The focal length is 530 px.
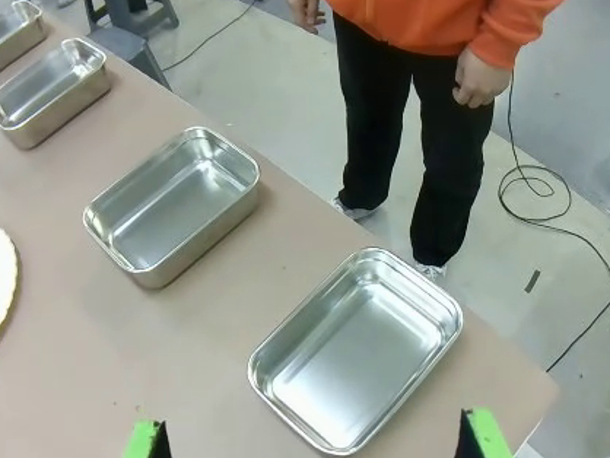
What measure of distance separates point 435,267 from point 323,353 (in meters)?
1.072

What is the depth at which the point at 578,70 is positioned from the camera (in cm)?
213.9

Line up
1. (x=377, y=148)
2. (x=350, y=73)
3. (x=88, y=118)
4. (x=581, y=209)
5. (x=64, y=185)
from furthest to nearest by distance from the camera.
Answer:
(x=581, y=209) → (x=377, y=148) → (x=350, y=73) → (x=88, y=118) → (x=64, y=185)

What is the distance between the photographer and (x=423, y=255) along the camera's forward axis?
1.496 meters

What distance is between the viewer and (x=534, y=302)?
1.509m

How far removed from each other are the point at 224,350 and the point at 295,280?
0.106 metres

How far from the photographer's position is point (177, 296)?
550 millimetres

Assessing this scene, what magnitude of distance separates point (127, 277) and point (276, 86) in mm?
1677

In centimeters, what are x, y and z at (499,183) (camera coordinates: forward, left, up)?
(176.5, -68.2, 17.1)

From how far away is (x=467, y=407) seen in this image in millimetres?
470

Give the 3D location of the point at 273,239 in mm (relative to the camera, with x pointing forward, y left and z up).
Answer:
(584, 35, -12)

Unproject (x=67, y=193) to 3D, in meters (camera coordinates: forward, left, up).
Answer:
(0.643, 0.309, 0.052)

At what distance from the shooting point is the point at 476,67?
795mm

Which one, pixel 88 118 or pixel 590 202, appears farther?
pixel 590 202

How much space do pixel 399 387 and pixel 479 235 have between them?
4.170ft

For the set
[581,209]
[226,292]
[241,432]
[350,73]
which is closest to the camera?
[241,432]

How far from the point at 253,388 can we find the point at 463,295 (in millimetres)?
1172

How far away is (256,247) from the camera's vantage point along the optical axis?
1.904 feet

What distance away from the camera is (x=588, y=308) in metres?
1.488

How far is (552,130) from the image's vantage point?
6.302 feet

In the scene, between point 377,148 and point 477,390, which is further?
point 377,148

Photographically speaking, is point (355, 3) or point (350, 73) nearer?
point (355, 3)

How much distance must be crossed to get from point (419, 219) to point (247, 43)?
1.350m
